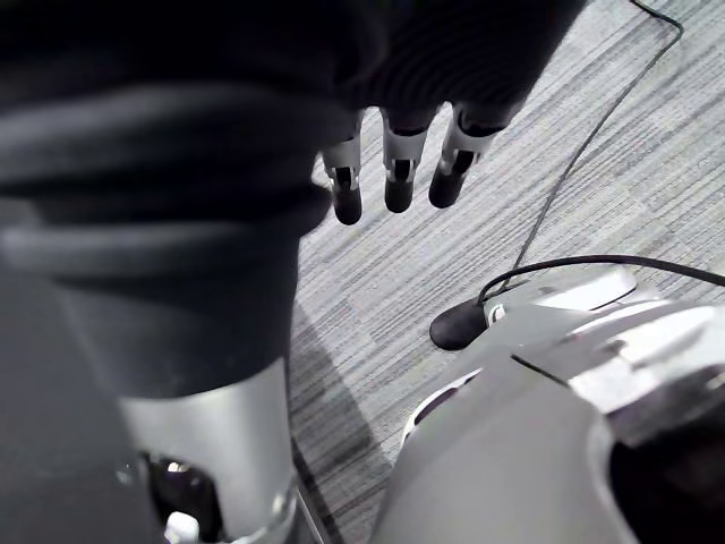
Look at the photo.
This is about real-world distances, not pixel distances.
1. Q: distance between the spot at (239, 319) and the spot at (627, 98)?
roughly 75 cm
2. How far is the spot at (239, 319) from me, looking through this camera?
Depth: 6 cm.
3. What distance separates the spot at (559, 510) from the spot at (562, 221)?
I get 59 cm.
